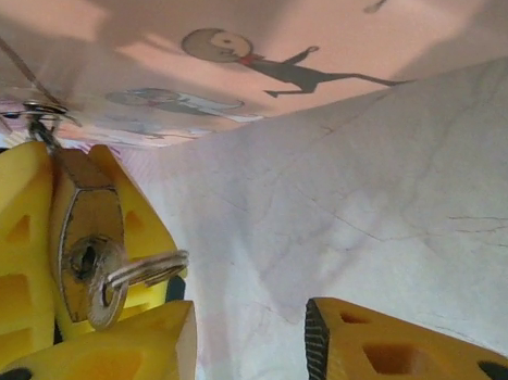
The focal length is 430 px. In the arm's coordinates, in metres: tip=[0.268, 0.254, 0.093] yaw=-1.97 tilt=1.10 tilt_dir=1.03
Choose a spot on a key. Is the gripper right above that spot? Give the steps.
Key: pixel (108, 292)
Where the gripper would land: (491, 233)
Error right in the picture ≈ -0.012 m
Error up in the picture ≈ 0.009 m, after correcting for the viewing angle (in raw pixels, the point is below the landing spot)
Picture right, in the arm's axes = (cos(yaw), sin(yaw)) = (cos(-1.97), sin(-1.97)) = (-0.389, -0.921)
Picture up, in the arm's axes = (-sin(yaw), cos(yaw)) = (0.921, -0.389)
Move = error right · picture right + error up · picture up = -0.012 · (-0.389, -0.921) + 0.009 · (0.921, -0.389) = (0.013, 0.008) m
Goal = tip + move = (0.268, 0.254) + (0.013, 0.008) = (0.281, 0.262) m
Distance to move = √(0.013² + 0.008²) = 0.015 m
Lined up (within 0.02 m)? 0.015 < 0.02, so yes
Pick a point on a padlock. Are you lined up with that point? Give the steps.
Padlock: pixel (82, 209)
Where the gripper would land: (491, 233)
Error right in the picture ≈ -0.012 m
Error up in the picture ≈ 0.030 m
Picture right, in the arm's axes = (cos(yaw), sin(yaw)) = (cos(-1.97), sin(-1.97)) = (-0.389, -0.921)
Picture up, in the arm's axes = (-sin(yaw), cos(yaw)) = (0.921, -0.389)
Move = error right · picture right + error up · picture up = -0.012 · (-0.389, -0.921) + 0.030 · (0.921, -0.389) = (0.032, -0.001) m
Goal = tip + move = (0.268, 0.254) + (0.032, -0.001) = (0.300, 0.253) m
Distance to move = √(0.032² + (-0.001)²) = 0.032 m
Lined up (within 0.02 m)? 0.032 ≥ 0.02, so no
